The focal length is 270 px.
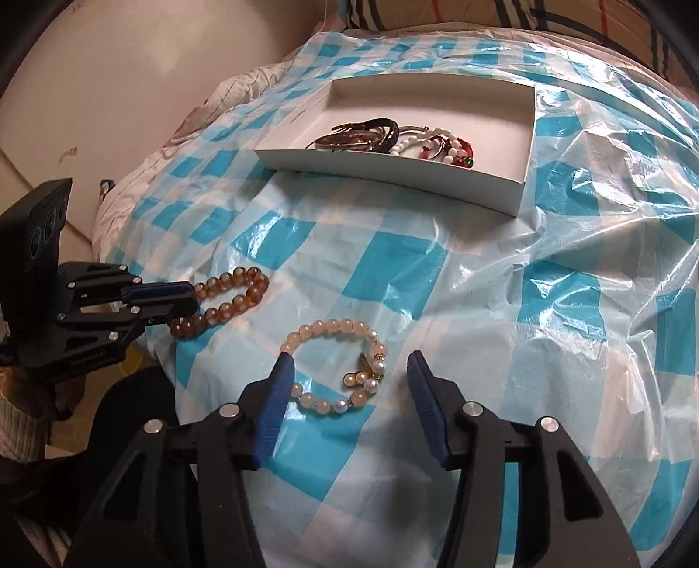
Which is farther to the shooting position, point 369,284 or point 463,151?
point 463,151

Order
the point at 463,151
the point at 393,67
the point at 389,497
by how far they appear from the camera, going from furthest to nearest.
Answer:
the point at 393,67
the point at 463,151
the point at 389,497

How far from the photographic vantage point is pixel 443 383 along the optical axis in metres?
0.091

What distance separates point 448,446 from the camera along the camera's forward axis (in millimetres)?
64

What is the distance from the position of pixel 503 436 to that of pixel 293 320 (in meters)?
0.127

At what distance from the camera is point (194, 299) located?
0.170 m

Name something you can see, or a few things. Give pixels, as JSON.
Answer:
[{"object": "pale pearl bracelet", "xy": [336, 362]}, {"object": "amber bracelet", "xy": [227, 301]}]

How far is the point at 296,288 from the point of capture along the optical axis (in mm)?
177

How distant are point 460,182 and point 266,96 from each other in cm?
60.1

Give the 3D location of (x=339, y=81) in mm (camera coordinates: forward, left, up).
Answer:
(310, 17, 317)

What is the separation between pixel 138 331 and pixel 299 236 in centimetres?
14.6

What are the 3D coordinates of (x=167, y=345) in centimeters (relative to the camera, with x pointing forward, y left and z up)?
(18.9, 15.8, -4.5)

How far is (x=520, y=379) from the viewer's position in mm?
101

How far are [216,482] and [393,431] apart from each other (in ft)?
0.267

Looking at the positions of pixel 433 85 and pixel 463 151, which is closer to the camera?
pixel 463 151

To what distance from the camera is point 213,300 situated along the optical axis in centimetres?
18.0

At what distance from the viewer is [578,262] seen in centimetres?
12.4

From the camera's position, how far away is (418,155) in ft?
0.734
